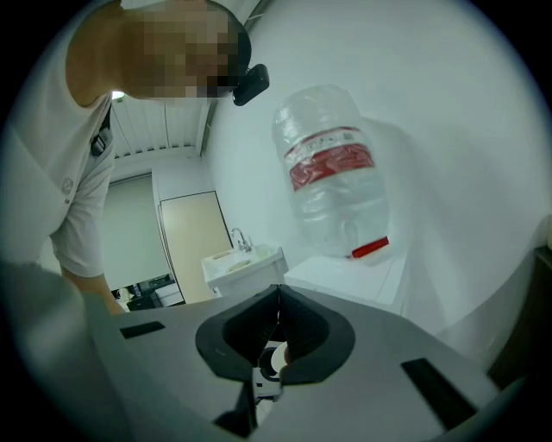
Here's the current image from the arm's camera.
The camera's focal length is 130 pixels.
- Pixel [180, 178] or pixel [310, 259]: which one is farther away from the camera?
- Pixel [180, 178].
- Pixel [190, 119] or pixel [204, 166]: which one is farther away from the camera?
- Pixel [204, 166].
- Pixel [315, 193] or pixel [179, 113]: which one is farther away from the camera?
- Pixel [179, 113].
- Along the viewing direction, how far away is pixel [316, 320] in meters?
- Approx. 0.06m.
- If you stretched a string from pixel [179, 113] straight to pixel [316, 320], how long would it be in meters?
- Approx. 2.52m.
- I'd like to know the distance between pixel [180, 178] and pixel [315, 193]. Give it in meters.
- Approx. 2.72m.
